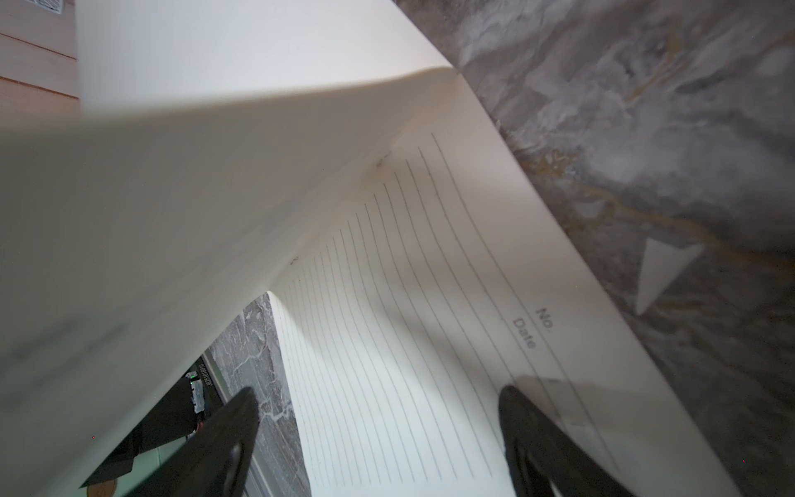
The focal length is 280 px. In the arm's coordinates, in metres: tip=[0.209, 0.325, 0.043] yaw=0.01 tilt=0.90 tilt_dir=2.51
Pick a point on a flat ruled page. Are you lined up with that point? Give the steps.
Flat ruled page: at (408, 322)
Going straight down, the gripper lands at: (437, 375)
Error right in the image: about -0.016 m
Error up in the image: about 0.019 m
Image right, in the arm's axes = (cos(yaw), sin(yaw)) = (cos(0.01), sin(0.01)) = (1.000, 0.010)
Image up, in the arm's axes = (-sin(yaw), cos(yaw)) = (-0.010, 1.000)
Move = error right * image right + error up * image up = -0.016 * (1.000, 0.010) + 0.019 * (-0.010, 1.000) = (-0.016, 0.019) m
Target = tip + move = (0.209, 0.325) + (-0.016, 0.019) = (0.193, 0.344) m
Distance to move = sqrt((-0.016)^2 + 0.019^2) = 0.025 m
Lined up (within 0.02 m)? 0.025 >= 0.02, so no
